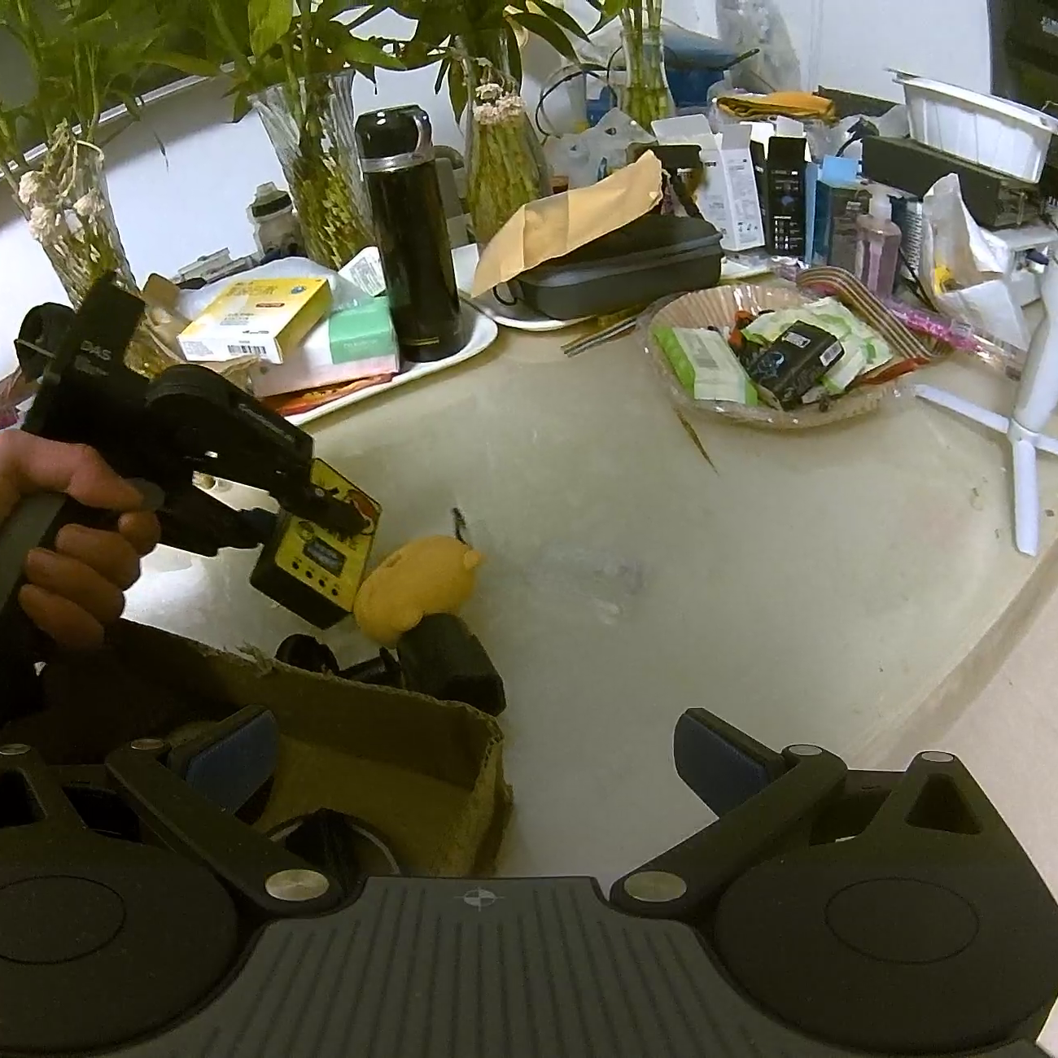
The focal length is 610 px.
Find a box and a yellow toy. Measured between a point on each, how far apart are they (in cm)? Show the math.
Box: pixel (257, 317), depth ≈ 47.1 cm
Yellow toy: pixel (425, 578), depth ≈ 30.2 cm
Offset across the image ≈ 27.5 cm
Depth offset = 47.1 - 30.2 = 16.9 cm
Total distance = sqrt(offset across the image^2 + depth offset^2) = sqrt(27.5^2 + 16.9^2) = 32.3 cm
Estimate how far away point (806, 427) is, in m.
0.414
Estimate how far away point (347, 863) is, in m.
0.234
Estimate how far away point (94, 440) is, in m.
0.235
